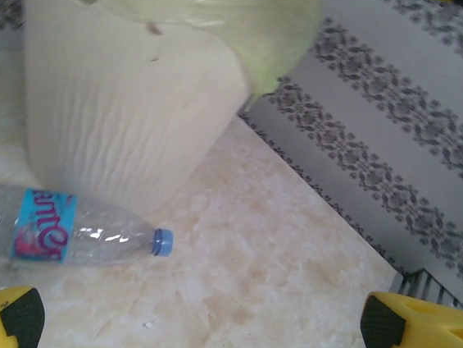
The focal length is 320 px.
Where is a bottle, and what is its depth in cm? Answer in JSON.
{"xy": [23, 223], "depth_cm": 28.8}
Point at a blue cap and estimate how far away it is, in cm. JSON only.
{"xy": [164, 237], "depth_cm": 37.0}
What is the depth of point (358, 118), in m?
0.62
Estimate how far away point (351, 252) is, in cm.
57.1
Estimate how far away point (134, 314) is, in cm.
34.5
